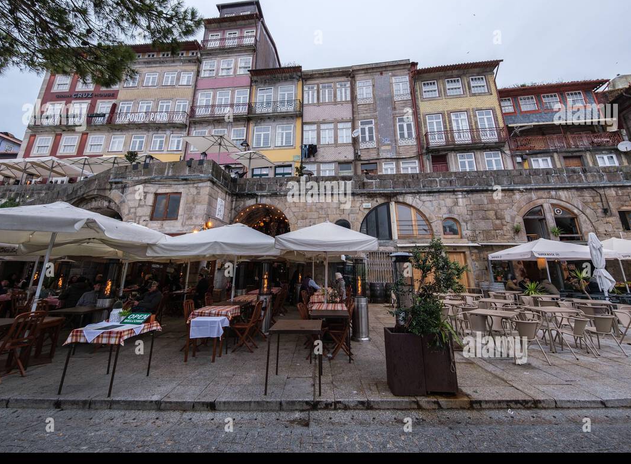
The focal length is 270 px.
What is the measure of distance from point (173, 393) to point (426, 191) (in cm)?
1419

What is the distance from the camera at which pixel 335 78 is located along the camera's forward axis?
2079cm

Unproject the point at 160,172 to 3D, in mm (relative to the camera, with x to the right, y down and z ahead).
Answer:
(-7481, -2956, 12947)

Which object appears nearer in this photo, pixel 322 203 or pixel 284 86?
pixel 322 203

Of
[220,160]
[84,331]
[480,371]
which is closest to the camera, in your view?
[84,331]

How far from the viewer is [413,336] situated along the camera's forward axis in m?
3.94

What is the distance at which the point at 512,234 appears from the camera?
44.6 feet

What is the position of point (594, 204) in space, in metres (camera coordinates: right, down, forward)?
(14.37, -1.48, 13.52)

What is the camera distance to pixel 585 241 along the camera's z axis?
43.1 ft

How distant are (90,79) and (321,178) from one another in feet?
35.5

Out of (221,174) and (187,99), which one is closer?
(221,174)

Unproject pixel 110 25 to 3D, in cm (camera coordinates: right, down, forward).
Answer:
(-383, -387, 488)

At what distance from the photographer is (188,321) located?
5.51 meters

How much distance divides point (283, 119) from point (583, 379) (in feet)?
67.1

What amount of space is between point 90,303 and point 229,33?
2429cm

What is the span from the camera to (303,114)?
20206 mm

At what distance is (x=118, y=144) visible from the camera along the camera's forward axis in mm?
20348

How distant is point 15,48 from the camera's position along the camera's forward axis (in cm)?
481

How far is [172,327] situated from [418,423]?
7.93 metres

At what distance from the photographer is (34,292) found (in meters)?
9.46

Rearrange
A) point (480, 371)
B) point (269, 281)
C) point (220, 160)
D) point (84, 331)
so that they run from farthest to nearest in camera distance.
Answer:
point (220, 160)
point (269, 281)
point (480, 371)
point (84, 331)

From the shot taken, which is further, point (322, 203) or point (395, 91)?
point (395, 91)

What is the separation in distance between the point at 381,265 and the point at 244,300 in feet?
26.6
